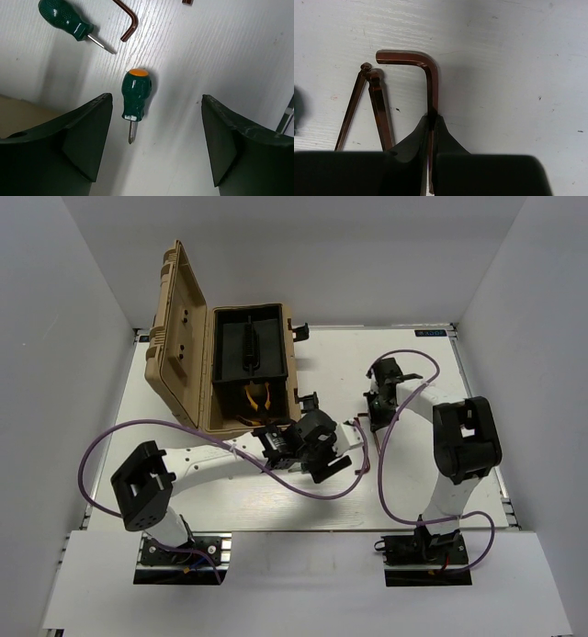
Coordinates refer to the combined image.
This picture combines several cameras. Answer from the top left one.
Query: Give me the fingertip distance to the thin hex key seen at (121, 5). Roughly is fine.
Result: 0.14m
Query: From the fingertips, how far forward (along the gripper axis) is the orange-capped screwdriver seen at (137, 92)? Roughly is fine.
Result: 0.05m
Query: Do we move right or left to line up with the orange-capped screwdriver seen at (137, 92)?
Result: Left
